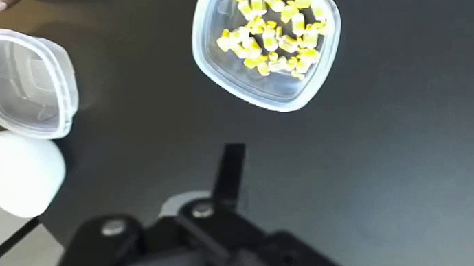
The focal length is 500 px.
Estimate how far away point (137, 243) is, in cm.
10.7
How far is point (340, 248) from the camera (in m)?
0.78
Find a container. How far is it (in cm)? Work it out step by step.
Pixel: (215, 55)
Edges: (197, 0), (331, 64)
Apparent size = √((331 − 197)² + (64 − 0)²) = 148 px
True size ≈ 18.3 cm
Depth = focal length × true size ÷ apparent size = 500 × 18.3 ÷ 148 = 61.8 cm
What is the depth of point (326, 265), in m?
0.09
